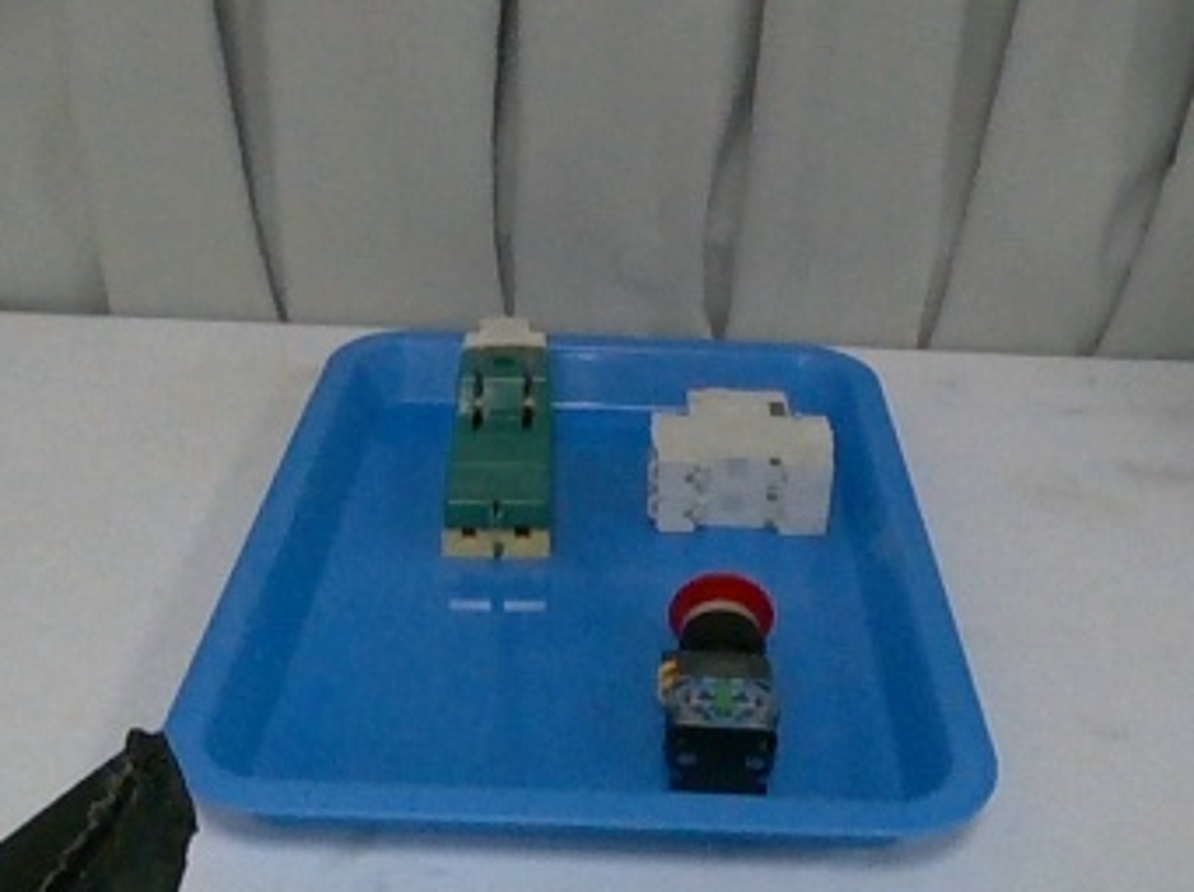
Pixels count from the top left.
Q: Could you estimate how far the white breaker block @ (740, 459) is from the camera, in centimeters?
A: 58.8
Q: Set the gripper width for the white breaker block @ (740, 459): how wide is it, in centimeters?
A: 7.5
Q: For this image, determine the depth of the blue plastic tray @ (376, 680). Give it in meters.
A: 0.517
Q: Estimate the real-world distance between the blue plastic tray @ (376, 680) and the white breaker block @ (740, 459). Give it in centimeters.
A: 17.8
